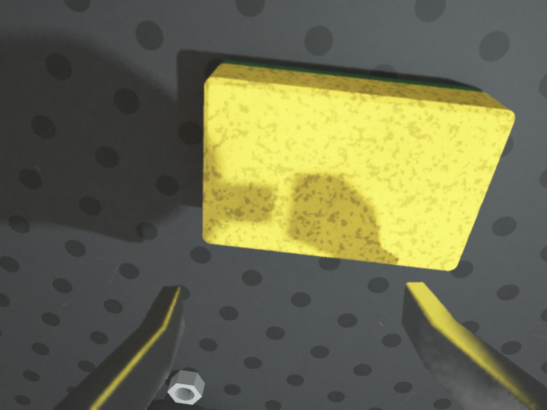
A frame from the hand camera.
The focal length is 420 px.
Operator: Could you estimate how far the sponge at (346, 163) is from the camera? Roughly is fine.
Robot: In this image, the depth of the sponge at (346, 163) is roughly 6 in.
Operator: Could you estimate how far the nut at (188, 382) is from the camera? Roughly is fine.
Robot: In this image, the depth of the nut at (188, 382) is roughly 10 in.
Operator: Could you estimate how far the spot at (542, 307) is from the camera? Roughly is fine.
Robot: In this image, the depth of the spot at (542, 307) is roughly 9 in.
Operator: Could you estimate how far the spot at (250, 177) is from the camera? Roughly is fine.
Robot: In this image, the depth of the spot at (250, 177) is roughly 6 in.
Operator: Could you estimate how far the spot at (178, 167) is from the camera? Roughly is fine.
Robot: In this image, the depth of the spot at (178, 167) is roughly 8 in.
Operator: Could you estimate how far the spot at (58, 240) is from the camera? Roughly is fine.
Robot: In this image, the depth of the spot at (58, 240) is roughly 9 in.
